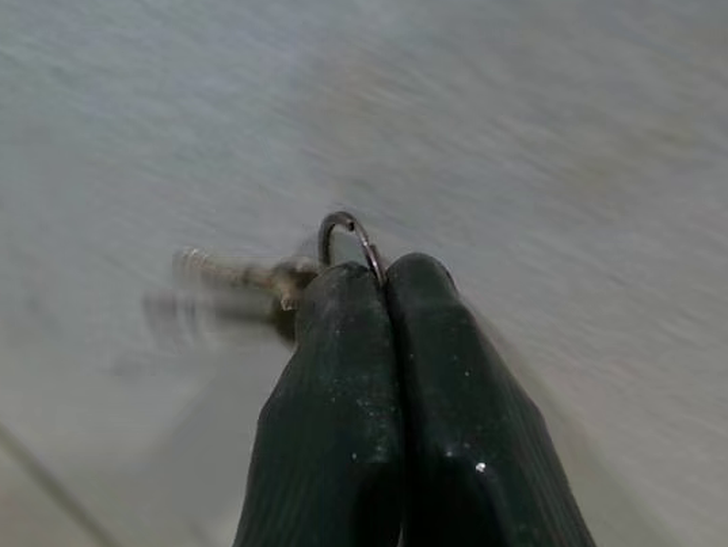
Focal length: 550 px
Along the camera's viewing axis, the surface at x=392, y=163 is 0.099 m out.
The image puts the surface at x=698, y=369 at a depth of 0.102 m.
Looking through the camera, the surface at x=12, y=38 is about 0.111 m away.
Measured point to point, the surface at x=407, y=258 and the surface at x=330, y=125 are 0.028 m apart.
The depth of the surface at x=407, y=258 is 0.102 m.
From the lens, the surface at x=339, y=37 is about 0.089 m away.
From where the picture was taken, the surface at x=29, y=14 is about 0.106 m away.
